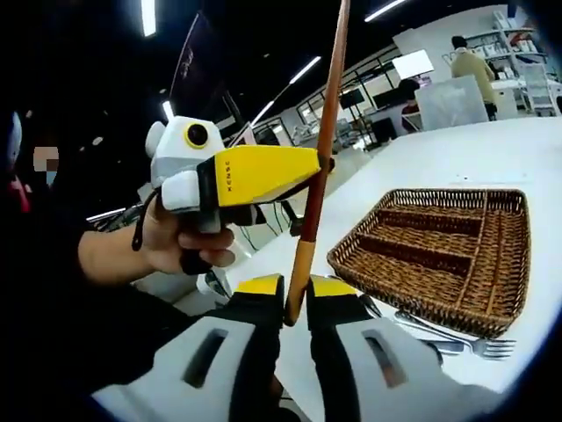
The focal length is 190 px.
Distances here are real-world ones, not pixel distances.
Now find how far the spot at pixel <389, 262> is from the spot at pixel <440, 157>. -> about 50.6 cm
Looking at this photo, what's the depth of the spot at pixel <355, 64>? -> about 420.0 cm
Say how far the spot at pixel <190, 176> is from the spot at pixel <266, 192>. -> about 5.2 cm
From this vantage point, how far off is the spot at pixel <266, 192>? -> about 8.5 cm
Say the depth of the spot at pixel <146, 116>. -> about 234.8 cm
